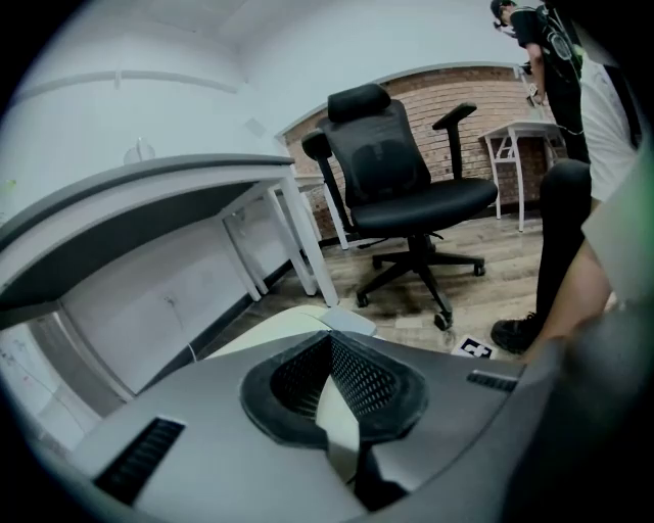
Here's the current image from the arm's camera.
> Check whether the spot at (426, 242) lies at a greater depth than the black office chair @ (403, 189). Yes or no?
no
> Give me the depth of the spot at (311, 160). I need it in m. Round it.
1.54 meters
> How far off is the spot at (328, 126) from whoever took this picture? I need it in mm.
725 millimeters
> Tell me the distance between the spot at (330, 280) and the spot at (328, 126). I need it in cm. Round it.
87 centimeters
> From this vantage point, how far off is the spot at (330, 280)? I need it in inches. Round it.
31 inches
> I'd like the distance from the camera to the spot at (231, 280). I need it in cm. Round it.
105 centimeters
